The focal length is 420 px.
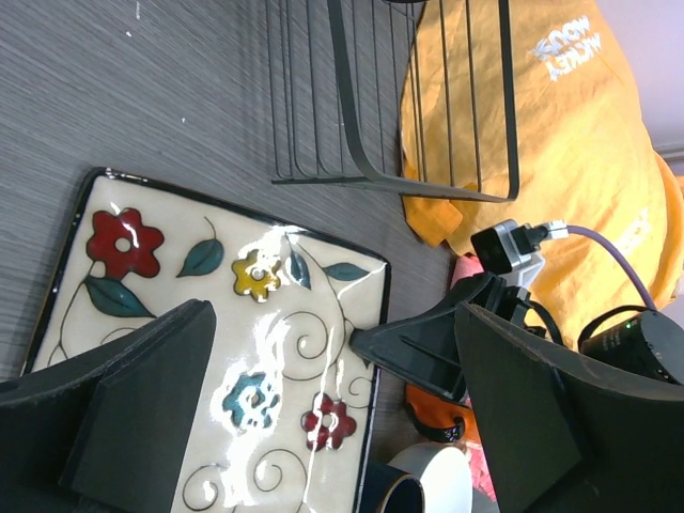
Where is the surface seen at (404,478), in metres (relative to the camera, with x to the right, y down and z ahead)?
(0.046, 0.166, 0.315)

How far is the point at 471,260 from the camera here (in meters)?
0.53

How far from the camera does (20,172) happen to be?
207mm

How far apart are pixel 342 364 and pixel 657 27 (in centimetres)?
70.7

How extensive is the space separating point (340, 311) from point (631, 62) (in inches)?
27.83

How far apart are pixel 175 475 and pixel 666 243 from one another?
857 millimetres

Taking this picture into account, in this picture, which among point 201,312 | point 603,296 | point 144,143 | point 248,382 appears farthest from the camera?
point 603,296

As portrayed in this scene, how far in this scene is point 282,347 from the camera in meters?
0.29

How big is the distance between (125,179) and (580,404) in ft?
0.80

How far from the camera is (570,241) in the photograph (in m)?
0.59

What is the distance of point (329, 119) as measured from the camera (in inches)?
14.93

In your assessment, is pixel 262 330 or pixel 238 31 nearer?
pixel 262 330

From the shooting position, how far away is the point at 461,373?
0.30 metres

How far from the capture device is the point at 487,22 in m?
0.50

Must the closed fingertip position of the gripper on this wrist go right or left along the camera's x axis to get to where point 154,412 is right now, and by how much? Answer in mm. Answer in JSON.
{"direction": "left", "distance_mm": 43}

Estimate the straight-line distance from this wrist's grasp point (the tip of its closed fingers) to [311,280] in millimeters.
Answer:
155

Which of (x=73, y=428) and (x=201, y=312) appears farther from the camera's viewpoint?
(x=201, y=312)

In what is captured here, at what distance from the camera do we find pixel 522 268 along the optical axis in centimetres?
33.7

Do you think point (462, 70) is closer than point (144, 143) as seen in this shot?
No

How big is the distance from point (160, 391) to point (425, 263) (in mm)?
417

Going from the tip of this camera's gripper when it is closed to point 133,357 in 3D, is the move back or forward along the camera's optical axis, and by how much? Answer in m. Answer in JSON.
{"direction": "back", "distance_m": 0.057}

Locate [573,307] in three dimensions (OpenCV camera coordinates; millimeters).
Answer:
(377, 79, 681)

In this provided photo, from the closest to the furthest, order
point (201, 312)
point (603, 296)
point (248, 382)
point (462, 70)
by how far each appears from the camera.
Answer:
point (201, 312) → point (248, 382) → point (462, 70) → point (603, 296)

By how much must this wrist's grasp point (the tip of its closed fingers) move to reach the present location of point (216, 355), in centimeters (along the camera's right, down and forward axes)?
(-7.7, 4.3, 11.5)

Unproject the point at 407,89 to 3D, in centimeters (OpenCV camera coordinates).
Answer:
(7.3, -19.1, 47.1)

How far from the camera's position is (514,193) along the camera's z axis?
1.339ft

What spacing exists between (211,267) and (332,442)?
15.2 cm
